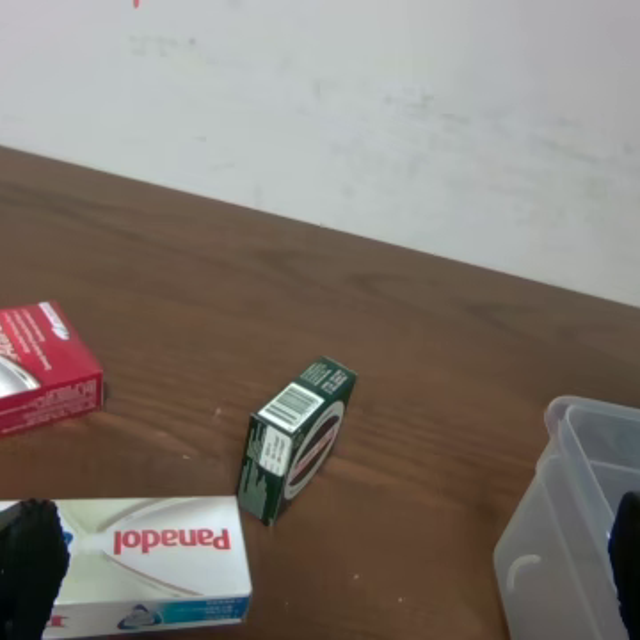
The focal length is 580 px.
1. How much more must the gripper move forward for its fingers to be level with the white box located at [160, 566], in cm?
9.1cm.
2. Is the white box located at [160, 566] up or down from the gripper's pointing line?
Down.
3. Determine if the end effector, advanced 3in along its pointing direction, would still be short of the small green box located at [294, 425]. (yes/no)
Yes.
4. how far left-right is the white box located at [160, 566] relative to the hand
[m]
0.064m left.
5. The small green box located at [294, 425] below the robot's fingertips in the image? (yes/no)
No.
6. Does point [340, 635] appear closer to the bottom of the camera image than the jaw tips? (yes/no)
Yes.
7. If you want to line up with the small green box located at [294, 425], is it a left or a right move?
Left.
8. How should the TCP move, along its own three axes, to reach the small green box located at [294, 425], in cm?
1.3cm left; 8.5cm down; 14.2cm forward.
